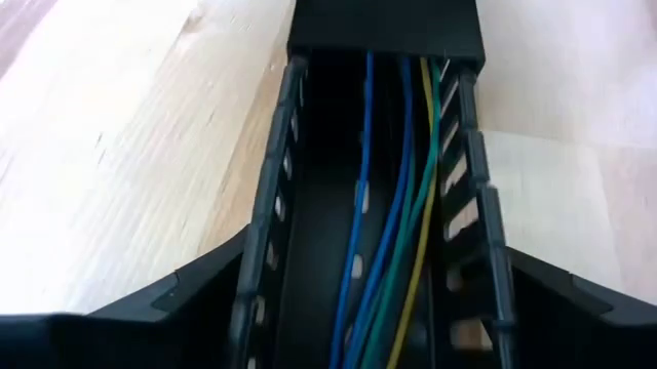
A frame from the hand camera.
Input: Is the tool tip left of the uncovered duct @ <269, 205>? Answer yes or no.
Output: no
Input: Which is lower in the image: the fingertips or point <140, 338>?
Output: point <140, 338>
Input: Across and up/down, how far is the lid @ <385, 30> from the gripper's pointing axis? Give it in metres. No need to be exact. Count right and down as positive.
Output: [0.01, -0.07]
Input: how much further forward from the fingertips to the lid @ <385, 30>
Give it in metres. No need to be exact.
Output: 0.01
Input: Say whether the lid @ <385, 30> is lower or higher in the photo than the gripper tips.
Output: higher
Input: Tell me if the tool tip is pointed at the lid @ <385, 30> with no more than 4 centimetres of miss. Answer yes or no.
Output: no
